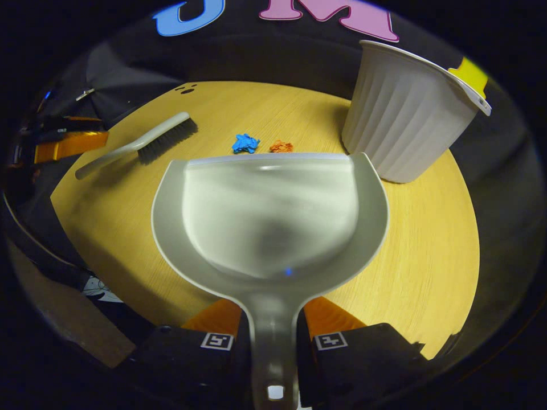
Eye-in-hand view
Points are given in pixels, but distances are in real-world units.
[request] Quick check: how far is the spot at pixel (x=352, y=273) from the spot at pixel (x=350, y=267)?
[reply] Estimated: 1.2 centimetres.
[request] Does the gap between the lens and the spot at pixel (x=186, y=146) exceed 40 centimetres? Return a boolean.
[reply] False
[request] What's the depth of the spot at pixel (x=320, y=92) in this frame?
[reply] Its depth is about 47.9 centimetres.
